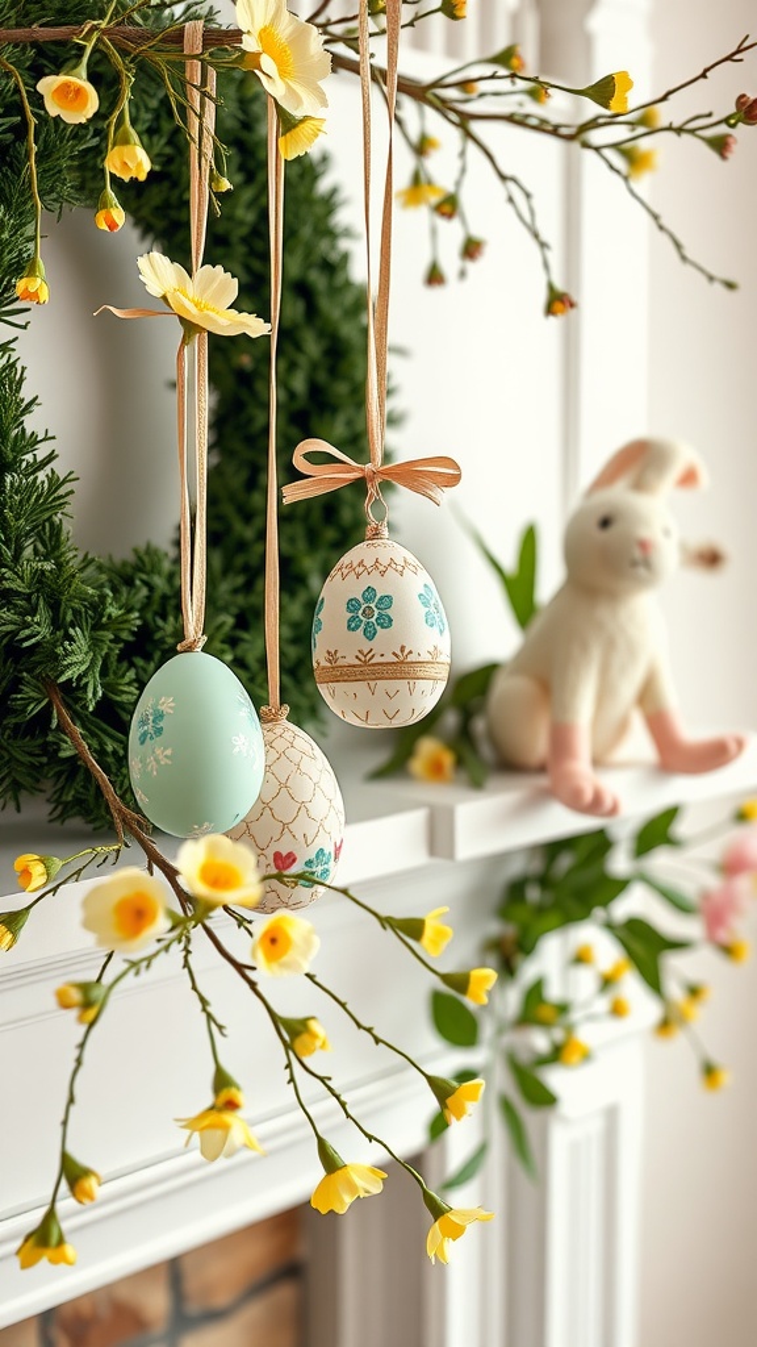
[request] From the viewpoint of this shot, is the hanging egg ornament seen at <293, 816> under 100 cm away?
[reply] yes
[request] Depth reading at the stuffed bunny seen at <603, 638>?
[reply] 83 cm
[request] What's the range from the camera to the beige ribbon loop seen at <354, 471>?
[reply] 60 cm
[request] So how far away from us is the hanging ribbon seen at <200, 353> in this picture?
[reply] 59 cm
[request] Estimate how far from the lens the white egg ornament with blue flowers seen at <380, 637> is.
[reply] 59 cm
